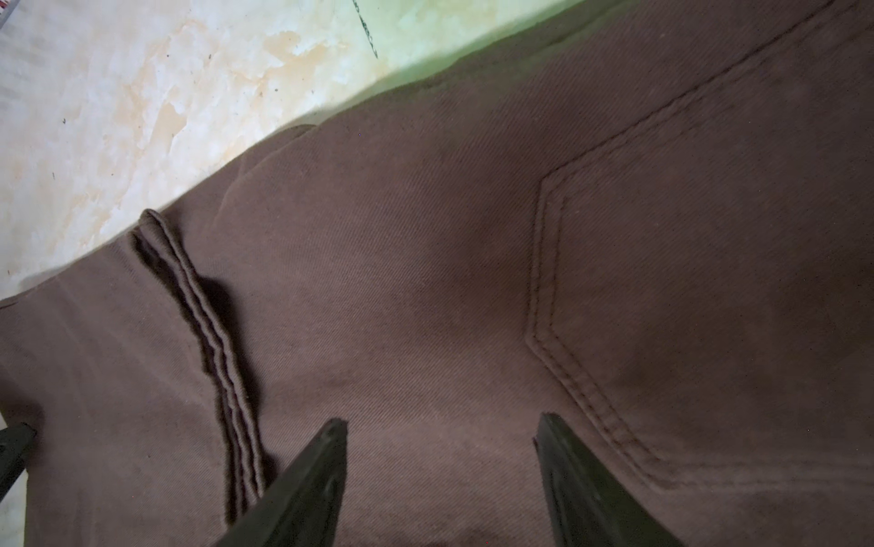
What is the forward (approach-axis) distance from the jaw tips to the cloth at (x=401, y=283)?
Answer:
about 2 in
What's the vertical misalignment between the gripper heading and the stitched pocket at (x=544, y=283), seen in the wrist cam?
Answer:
1 in up
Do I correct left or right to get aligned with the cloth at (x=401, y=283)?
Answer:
left
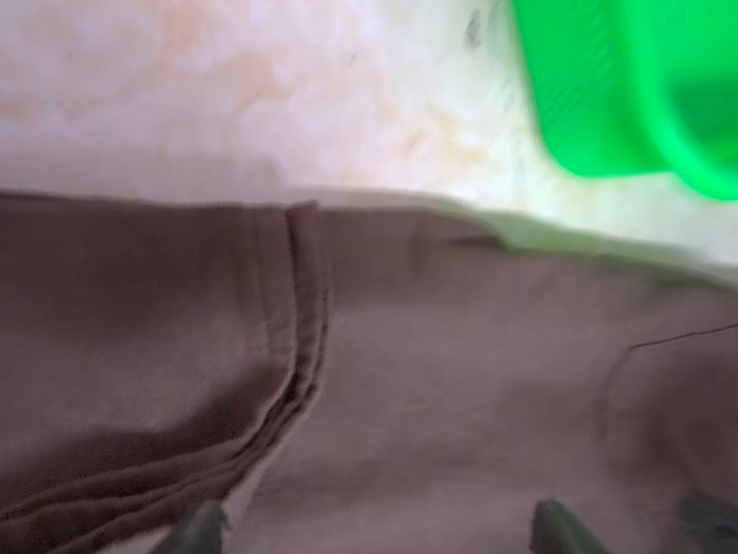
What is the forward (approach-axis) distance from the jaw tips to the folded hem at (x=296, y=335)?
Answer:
about 4 in
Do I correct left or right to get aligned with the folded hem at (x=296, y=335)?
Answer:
left
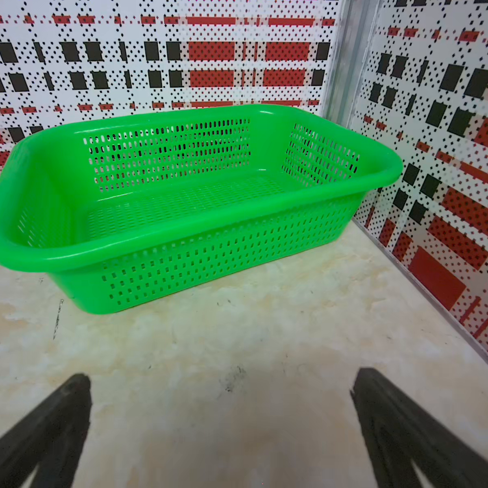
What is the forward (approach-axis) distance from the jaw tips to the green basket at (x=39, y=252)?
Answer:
about 3 in
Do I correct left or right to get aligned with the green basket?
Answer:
left
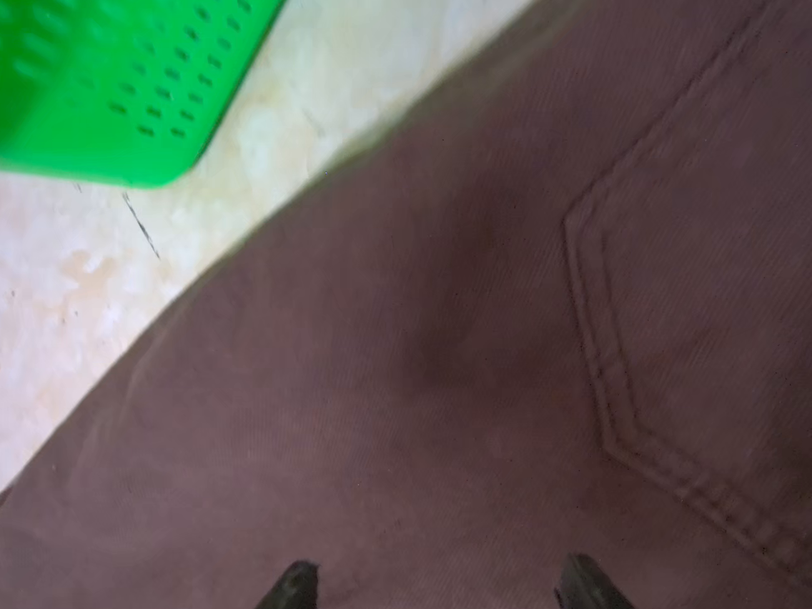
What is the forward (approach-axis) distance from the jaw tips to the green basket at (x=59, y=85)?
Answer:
about 3 in
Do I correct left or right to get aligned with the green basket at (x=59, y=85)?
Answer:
left
